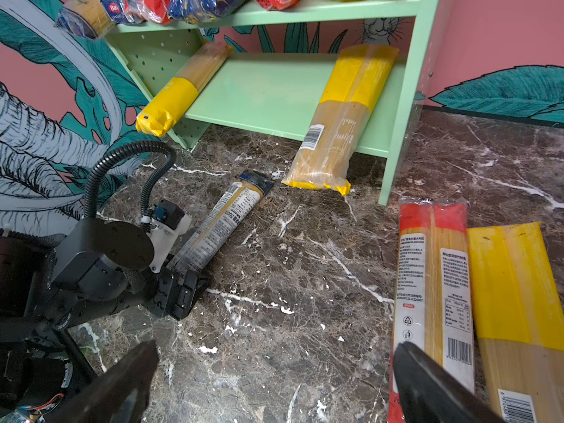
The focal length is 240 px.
The spot at pixel 54,108 has a depth from the camera of 20.2 inches.
Between the spot at pixel 261,78 and the spot at pixel 77,125, the one that lies farther from the camera is the spot at pixel 77,125.
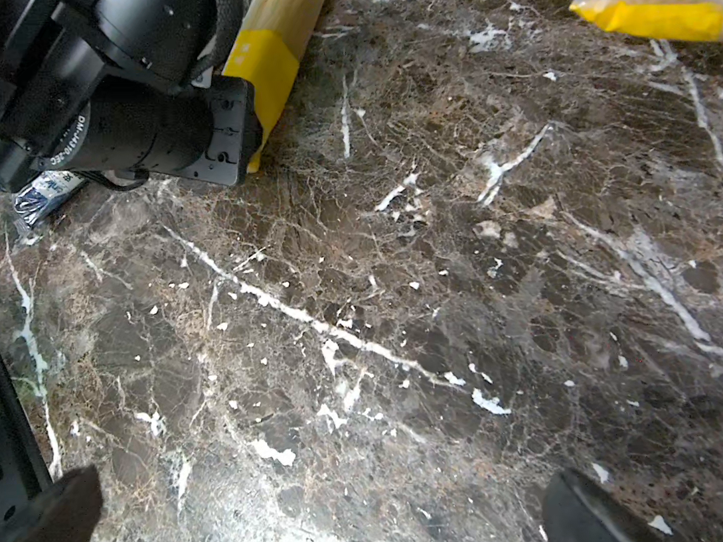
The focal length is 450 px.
The spot at pixel 168,255 has a depth from the camera of 14.6 inches.
Between the spot at pixel 419,332 and the spot at pixel 149,249, the one that lies farther from the camera is the spot at pixel 149,249.
